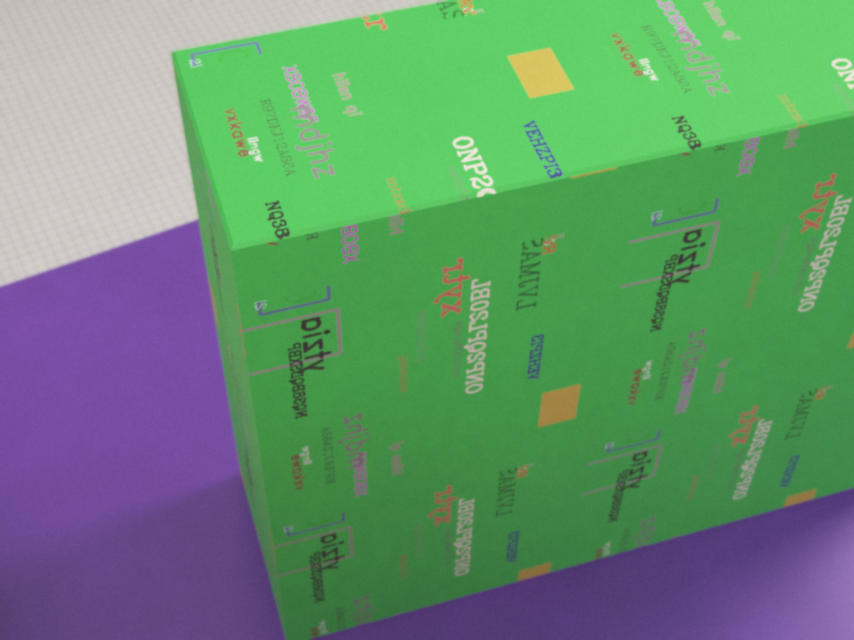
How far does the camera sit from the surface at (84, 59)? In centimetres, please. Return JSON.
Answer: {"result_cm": 152.6}
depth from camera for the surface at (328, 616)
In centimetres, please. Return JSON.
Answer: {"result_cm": 38.0}
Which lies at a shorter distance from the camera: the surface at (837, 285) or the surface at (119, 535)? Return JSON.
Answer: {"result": "surface at (837, 285)"}
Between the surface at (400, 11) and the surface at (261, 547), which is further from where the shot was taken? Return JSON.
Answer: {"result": "surface at (261, 547)"}
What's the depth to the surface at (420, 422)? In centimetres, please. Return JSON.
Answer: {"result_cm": 32.2}
